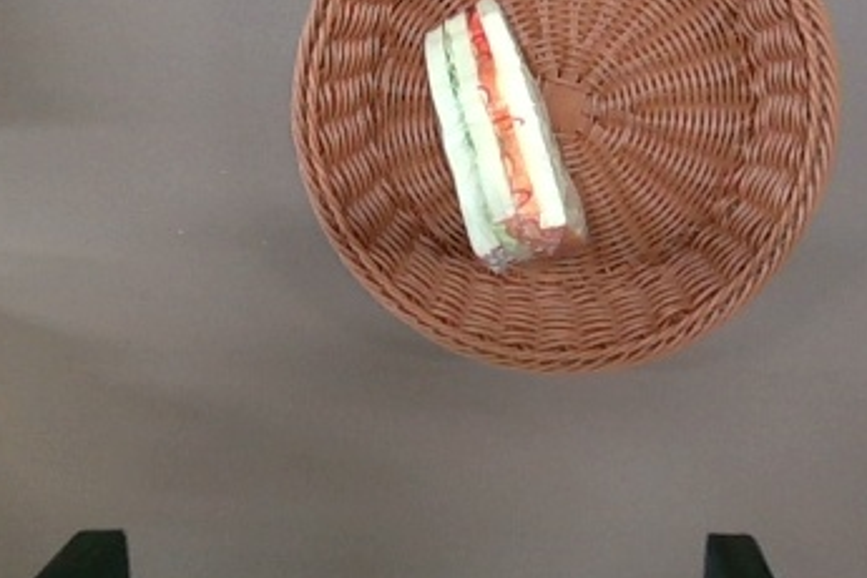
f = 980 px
You're looking through the wrist camera. How would you move to aim straight at the reddish-brown wicker basket near (667, 11)? Right 11.1 cm and up 11.3 cm
Tell me the along-axis distance from the gripper's tips to the reddish-brown wicker basket near (667, 11). Roughly 41.1 cm
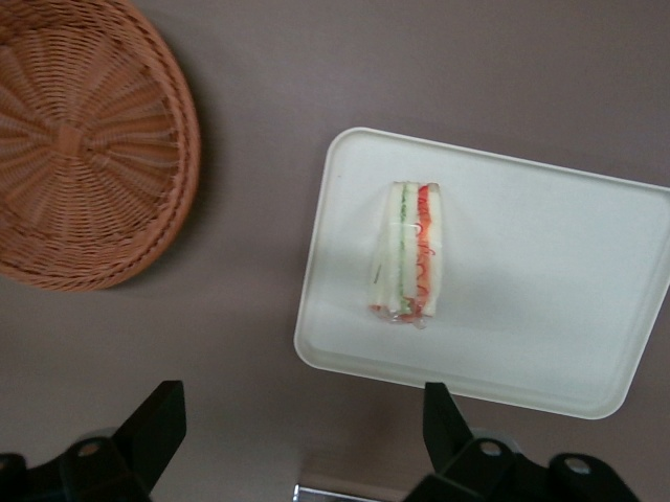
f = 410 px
You're looking through the wrist camera. How would you move to aim straight at the reddish-brown wicker basket near (101, 136)? Left 22.7 cm and up 13.1 cm
Tell me the along-axis distance from the gripper's tips to the reddish-brown wicker basket near (101, 136). Roughly 27.4 cm
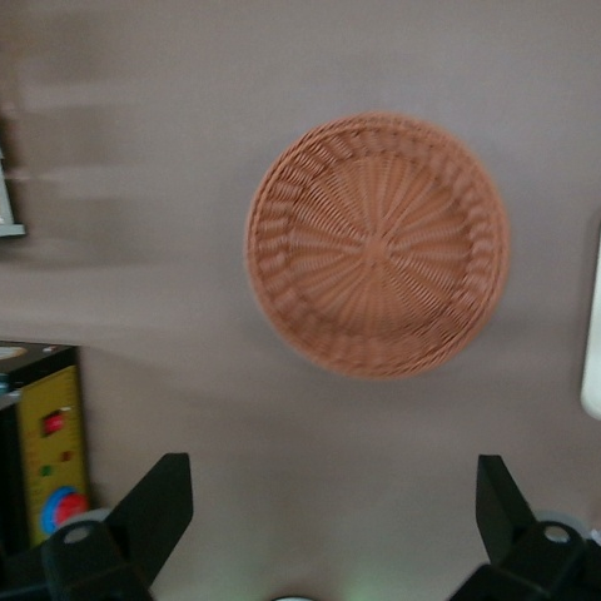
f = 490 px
You're looking through the wrist camera. How would you move to aim straight at the reddish-brown wicker basket near (377, 241)? Right 1.9 cm and up 6.0 cm
Tell me the along-axis distance from the gripper's tips to the reddish-brown wicker basket near (377, 241). Roughly 42.9 cm
